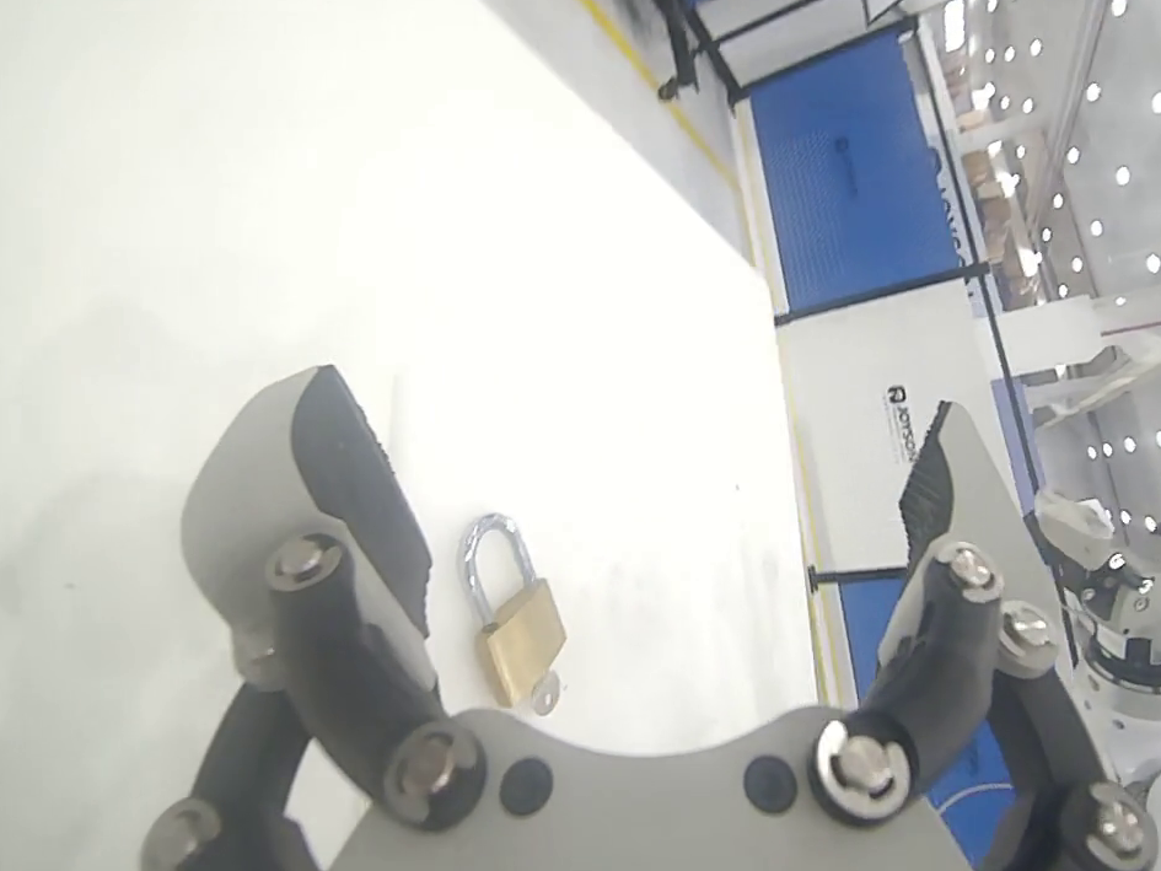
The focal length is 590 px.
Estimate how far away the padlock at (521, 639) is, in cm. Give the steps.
Real size ≈ 9.3 cm
Opposite edges: (495, 514), (536, 710)
Size in pixels = √((536 - 495)² + (710 - 514)²) = 200 px
Distance from the camera = focal length × real size / size in pixels = 590 × 9.3 / 200 = 27.4 cm
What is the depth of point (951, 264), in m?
2.921
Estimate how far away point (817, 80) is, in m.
3.324
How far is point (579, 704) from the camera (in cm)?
30.1
